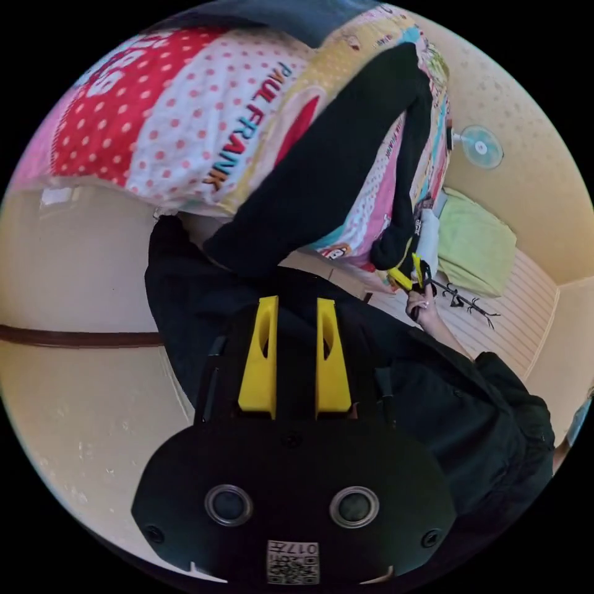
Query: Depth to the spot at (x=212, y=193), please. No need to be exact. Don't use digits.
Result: Five inches
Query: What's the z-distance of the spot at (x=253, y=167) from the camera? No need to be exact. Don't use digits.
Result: Five inches
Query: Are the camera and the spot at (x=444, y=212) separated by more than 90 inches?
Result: No
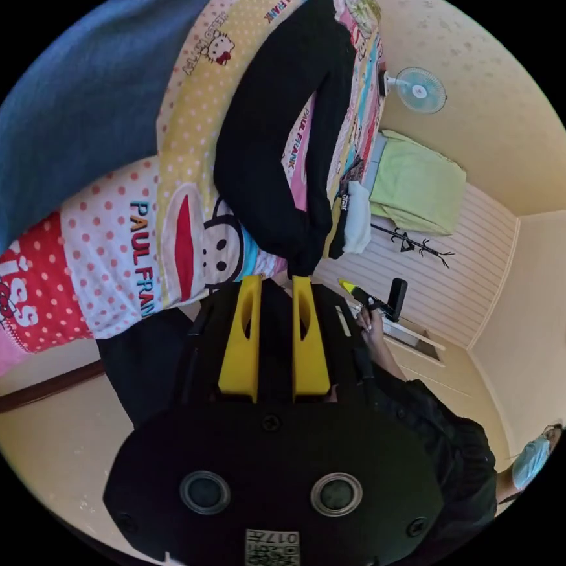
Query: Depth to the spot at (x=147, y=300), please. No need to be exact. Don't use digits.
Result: Seven inches
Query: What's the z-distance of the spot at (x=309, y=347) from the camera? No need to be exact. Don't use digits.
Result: Three inches
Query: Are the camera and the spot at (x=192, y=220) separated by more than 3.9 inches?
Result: Yes
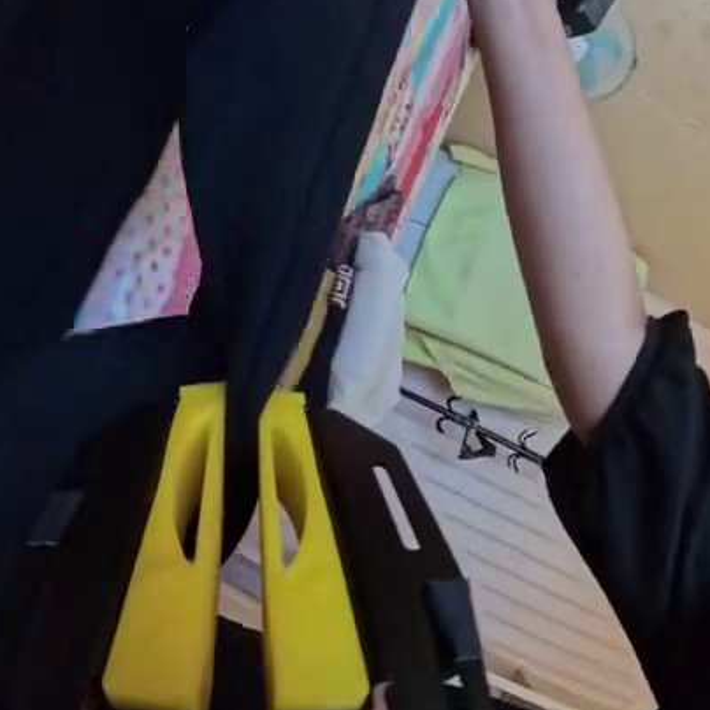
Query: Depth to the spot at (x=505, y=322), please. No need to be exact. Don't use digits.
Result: Seventy-four inches
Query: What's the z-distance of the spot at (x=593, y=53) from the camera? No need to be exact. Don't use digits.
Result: Forty-one inches
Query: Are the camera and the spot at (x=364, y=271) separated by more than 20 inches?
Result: Yes
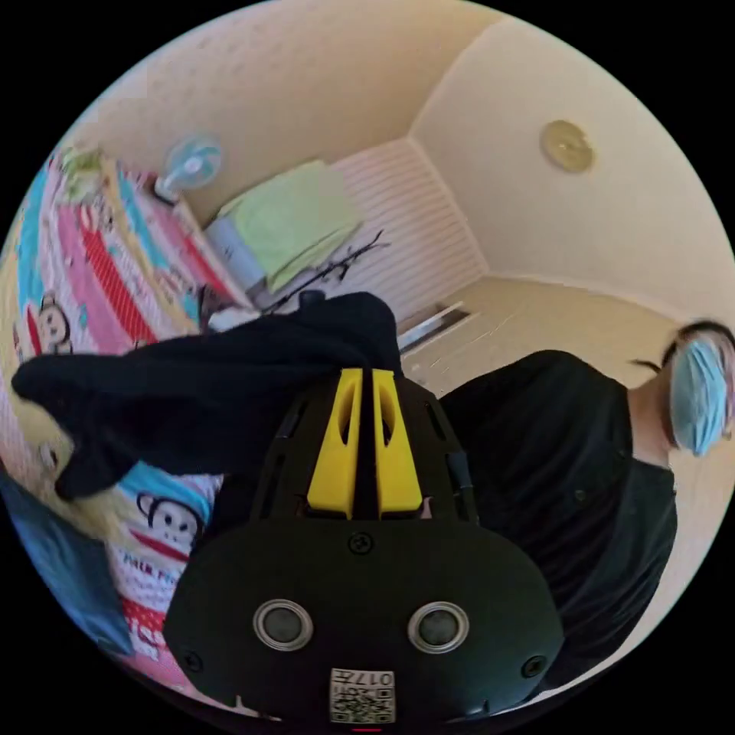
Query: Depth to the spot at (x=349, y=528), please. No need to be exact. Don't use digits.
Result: Two inches
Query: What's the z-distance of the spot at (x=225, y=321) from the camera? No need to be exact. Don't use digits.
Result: Twenty-nine inches
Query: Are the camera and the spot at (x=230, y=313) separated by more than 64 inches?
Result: No
